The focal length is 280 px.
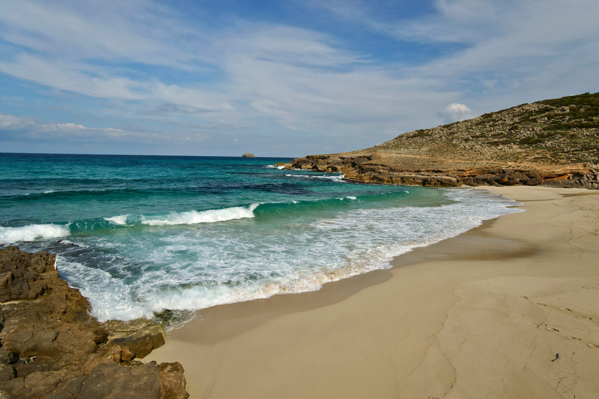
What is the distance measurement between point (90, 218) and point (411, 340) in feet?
39.1

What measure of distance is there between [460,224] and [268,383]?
34.9ft

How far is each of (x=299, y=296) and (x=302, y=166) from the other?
47.6 meters

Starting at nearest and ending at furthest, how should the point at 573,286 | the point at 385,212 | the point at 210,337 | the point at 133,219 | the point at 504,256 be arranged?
1. the point at 210,337
2. the point at 573,286
3. the point at 504,256
4. the point at 133,219
5. the point at 385,212

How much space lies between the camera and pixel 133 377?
9.79ft

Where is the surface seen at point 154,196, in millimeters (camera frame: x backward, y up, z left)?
(-17406, 186, 9079)

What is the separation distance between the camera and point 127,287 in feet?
18.2

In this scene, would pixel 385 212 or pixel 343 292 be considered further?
pixel 385 212

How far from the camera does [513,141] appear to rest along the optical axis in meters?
34.6

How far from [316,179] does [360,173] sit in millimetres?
5323

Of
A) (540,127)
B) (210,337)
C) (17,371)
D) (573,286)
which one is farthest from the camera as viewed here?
(540,127)

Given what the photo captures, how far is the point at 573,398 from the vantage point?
2.90 m

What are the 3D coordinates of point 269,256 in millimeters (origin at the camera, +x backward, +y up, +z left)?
(-7543, -1554, 817)

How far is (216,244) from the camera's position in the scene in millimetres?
8711

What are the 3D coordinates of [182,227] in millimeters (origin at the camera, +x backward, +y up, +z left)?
(-10805, -1098, 4531)

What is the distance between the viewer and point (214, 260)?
723 centimetres

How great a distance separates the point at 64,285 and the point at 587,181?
104 feet

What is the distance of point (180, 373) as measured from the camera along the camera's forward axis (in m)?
3.24

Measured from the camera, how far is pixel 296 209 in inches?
584

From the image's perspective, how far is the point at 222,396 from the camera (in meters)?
3.13

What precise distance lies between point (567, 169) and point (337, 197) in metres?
19.9

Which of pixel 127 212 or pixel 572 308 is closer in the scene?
pixel 572 308
